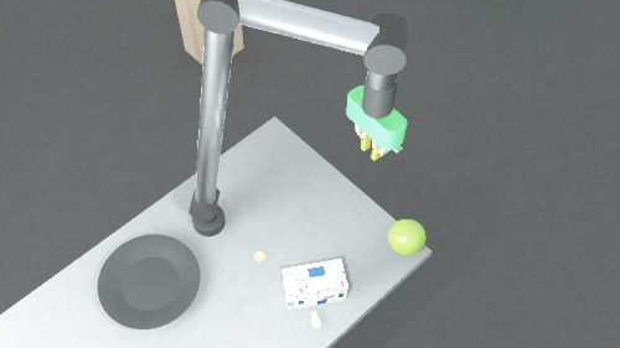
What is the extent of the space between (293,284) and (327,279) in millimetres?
73

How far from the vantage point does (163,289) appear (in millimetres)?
1252

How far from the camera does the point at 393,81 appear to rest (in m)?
0.87

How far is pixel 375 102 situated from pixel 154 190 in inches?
65.58

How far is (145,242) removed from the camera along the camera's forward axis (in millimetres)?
1300

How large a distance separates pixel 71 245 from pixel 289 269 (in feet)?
4.46

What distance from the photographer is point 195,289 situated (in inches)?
48.73

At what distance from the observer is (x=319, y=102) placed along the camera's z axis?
8.735 feet

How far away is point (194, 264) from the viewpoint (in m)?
1.27

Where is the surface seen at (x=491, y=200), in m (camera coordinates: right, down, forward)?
(0.726, 0.108, 2.402)

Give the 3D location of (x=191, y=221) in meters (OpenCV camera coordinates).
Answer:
(-0.280, 0.111, 1.354)

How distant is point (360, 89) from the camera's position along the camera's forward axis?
967 mm

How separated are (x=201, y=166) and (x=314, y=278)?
329 millimetres

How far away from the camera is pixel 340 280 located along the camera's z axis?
1201 mm

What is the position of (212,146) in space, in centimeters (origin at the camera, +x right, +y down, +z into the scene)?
(-17.8, -4.9, 105.6)

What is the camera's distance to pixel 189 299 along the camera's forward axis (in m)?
1.23

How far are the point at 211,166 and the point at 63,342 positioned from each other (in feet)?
1.65

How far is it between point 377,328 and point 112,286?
1.12 meters
